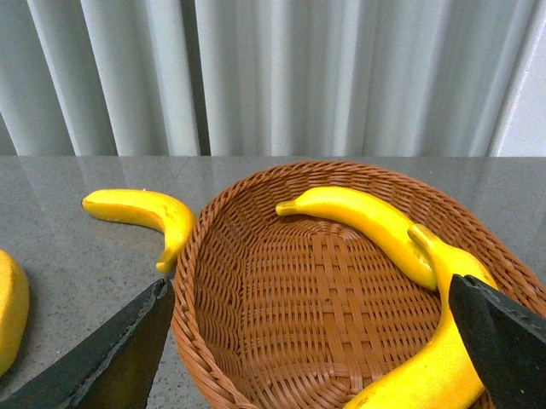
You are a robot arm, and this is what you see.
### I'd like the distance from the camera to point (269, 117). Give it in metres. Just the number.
0.618

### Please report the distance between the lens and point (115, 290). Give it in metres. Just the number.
0.327

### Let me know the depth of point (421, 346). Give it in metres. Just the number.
0.258

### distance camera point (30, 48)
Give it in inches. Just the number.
22.8

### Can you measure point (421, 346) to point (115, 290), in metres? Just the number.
0.276

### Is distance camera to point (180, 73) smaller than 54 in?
Yes

